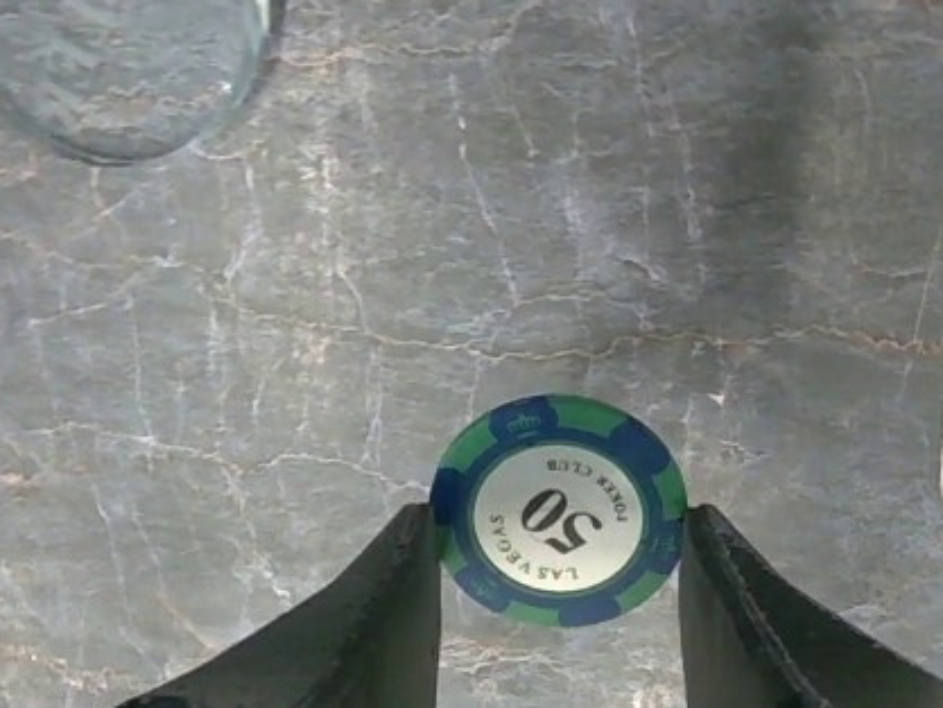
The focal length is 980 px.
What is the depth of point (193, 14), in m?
0.166
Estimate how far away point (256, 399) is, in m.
0.198
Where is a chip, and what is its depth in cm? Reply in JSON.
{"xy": [555, 482], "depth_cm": 14.2}
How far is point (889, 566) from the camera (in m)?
0.199
